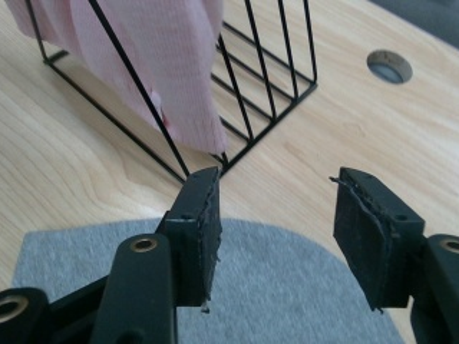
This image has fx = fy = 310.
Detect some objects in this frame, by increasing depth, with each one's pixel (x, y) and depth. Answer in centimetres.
1. gray cloth: [271, 284]; 20.6 cm
2. black wire basket: [266, 65]; 30.3 cm

